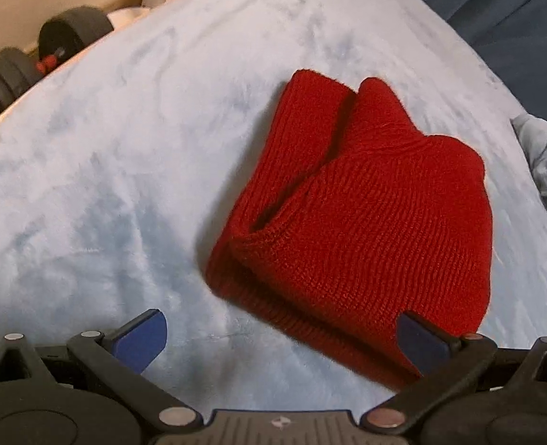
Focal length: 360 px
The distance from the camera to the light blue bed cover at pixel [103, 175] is 24 cm.
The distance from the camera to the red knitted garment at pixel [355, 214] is 24 cm.
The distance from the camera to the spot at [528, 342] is 45 cm.
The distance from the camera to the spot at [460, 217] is 29 cm.
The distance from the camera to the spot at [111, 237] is 22 cm.
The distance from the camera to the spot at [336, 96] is 36 cm.
